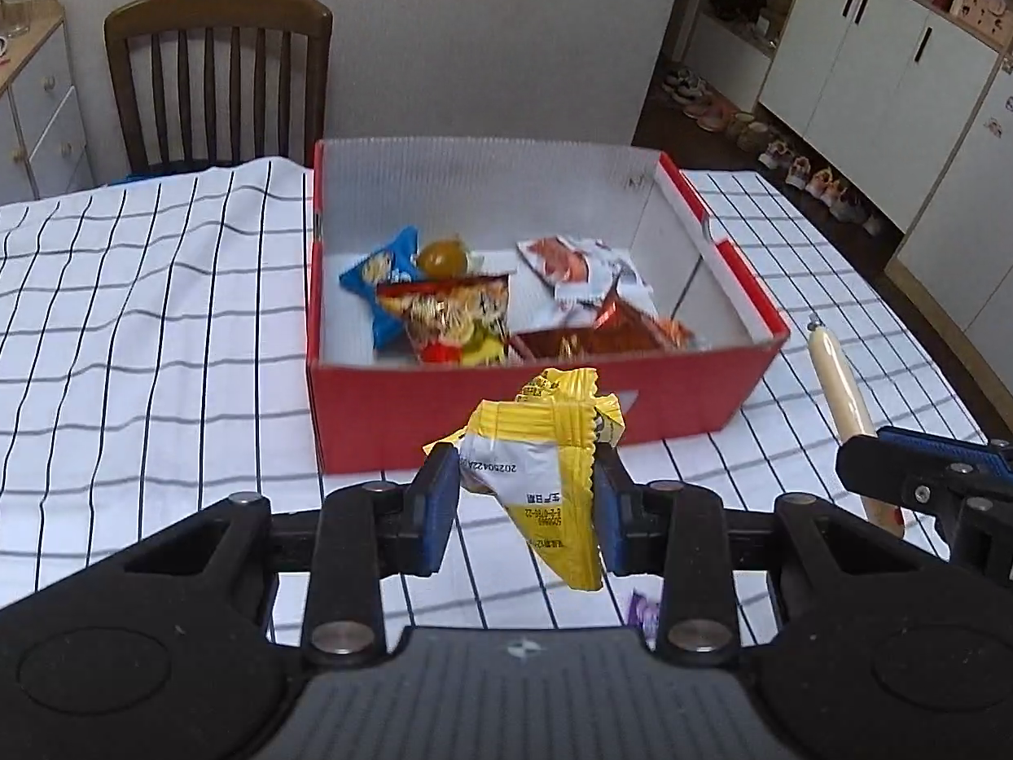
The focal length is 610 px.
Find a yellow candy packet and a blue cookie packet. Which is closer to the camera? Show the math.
Yellow candy packet: at (530, 450), depth ≈ 13.6 cm
Blue cookie packet: at (390, 263), depth ≈ 41.4 cm
Comparison: 13.6 < 41.4
Answer: yellow candy packet
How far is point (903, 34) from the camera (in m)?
1.709
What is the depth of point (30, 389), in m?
0.323
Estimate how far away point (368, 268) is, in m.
0.419
